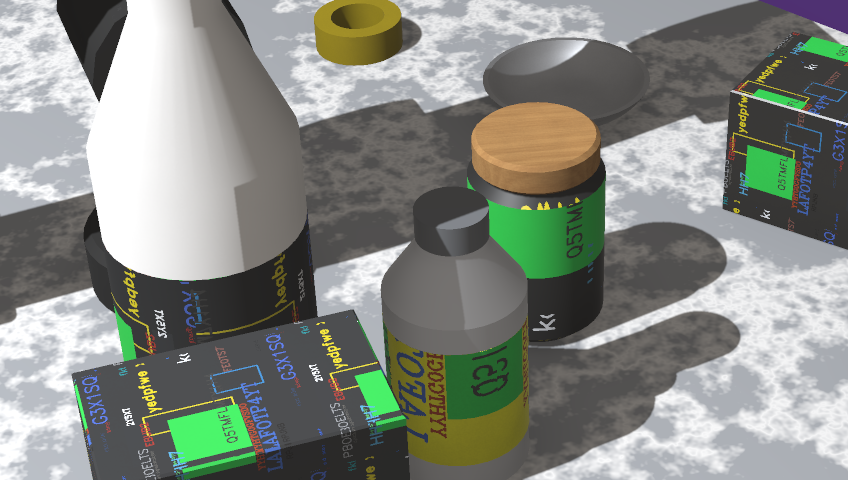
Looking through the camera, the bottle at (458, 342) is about 27.5 inches away.
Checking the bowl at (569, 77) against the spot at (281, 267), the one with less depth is the spot at (281, 267).
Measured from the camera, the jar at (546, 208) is 30.5 inches away.
